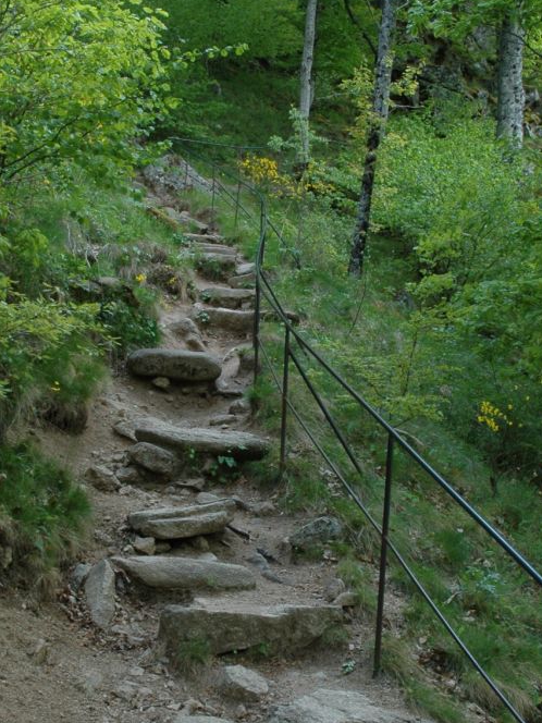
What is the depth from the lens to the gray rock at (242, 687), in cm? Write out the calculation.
Edge pixels: (215, 684), (268, 684)
Actual size across the line of sight ~ 29.3 cm
Size in the image = 268 - 215 = 53 px
Focal length ~ 860 px
Distance from the camera = focal length * actual size / size in the image = 860 * 29.3 / 53 = 475.4 cm
